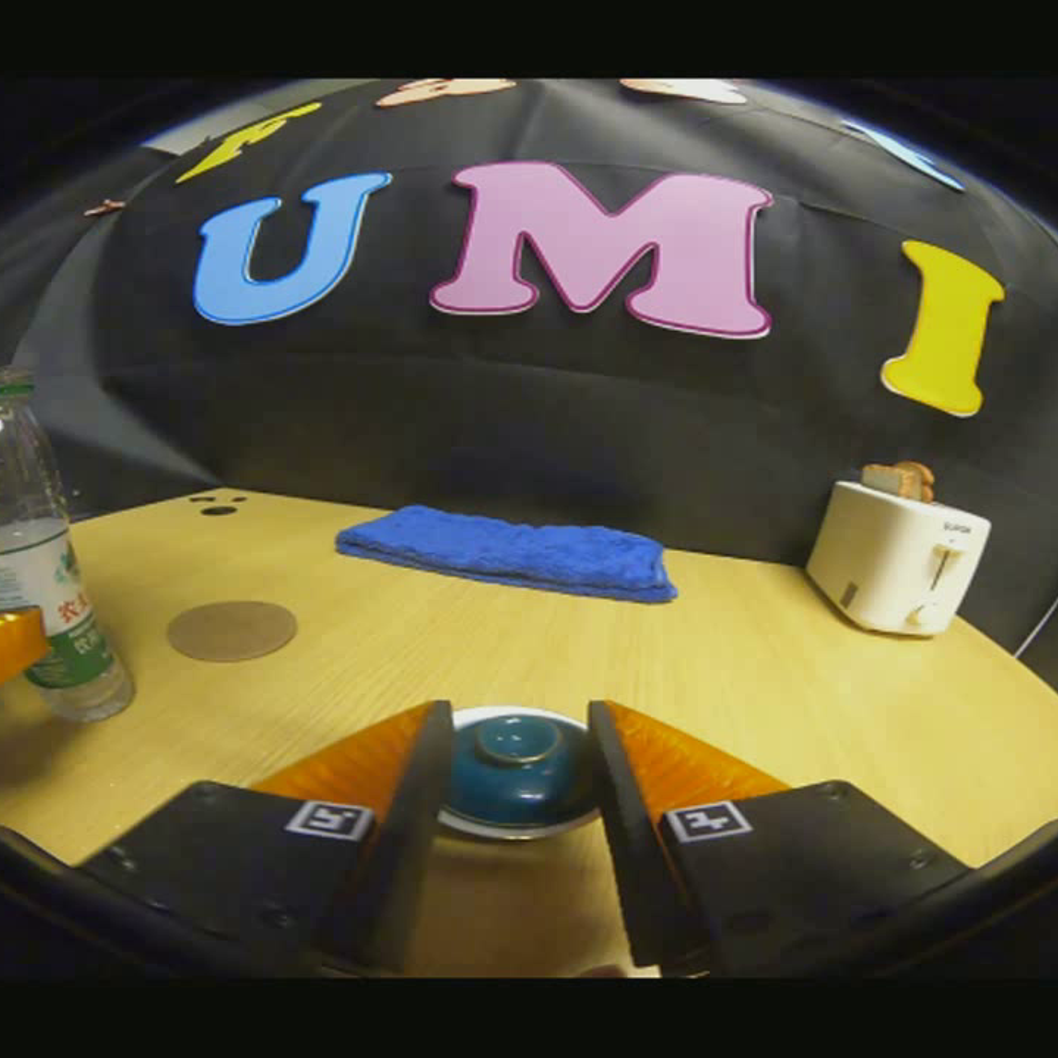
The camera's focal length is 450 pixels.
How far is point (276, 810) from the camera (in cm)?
6.3
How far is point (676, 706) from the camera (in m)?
0.26
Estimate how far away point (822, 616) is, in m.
0.40
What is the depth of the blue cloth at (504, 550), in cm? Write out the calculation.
True span ≈ 33.8 cm
Endpoints: (342, 531), (663, 569)
Span in the image = √((663 − 342)² + (569 − 531)²) = 323 px
Depth = focal length × true span ÷ span in the image = 450 × 33.8 ÷ 323 = 47.1 cm
